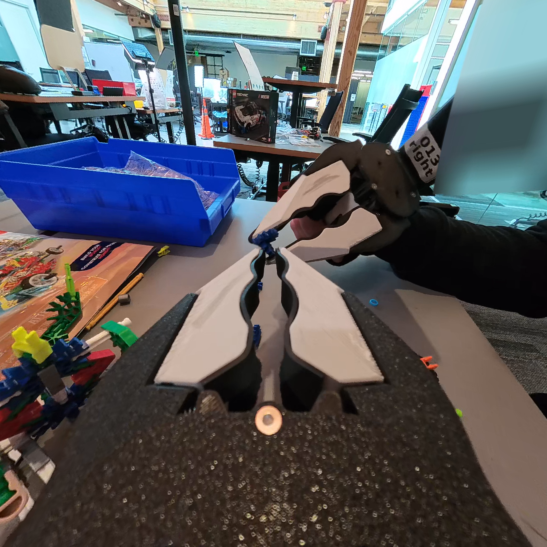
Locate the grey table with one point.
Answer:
(341, 282)

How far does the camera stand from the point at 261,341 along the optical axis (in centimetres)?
22.5

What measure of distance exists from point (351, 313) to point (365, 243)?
109 mm

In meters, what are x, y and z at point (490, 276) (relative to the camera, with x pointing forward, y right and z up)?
(0.269, 0.254, -0.004)

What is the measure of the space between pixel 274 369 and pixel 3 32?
23.977ft

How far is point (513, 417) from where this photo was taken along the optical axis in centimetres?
18.5

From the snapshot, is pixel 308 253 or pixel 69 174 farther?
pixel 69 174

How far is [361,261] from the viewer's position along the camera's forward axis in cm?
35.1

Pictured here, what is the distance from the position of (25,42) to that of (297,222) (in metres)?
7.534

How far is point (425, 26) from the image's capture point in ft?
12.650

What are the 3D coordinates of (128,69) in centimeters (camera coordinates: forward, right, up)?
(382.2, -240.8, 340.5)

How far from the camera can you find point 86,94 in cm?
171.5

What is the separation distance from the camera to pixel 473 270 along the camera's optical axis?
10.69 inches

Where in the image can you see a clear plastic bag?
(165, 175)

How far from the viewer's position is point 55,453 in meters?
0.146

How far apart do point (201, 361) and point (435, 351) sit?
0.250 meters

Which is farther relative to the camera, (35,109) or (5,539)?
(35,109)

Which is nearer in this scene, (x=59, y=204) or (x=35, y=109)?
(x=59, y=204)

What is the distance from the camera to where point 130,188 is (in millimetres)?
291
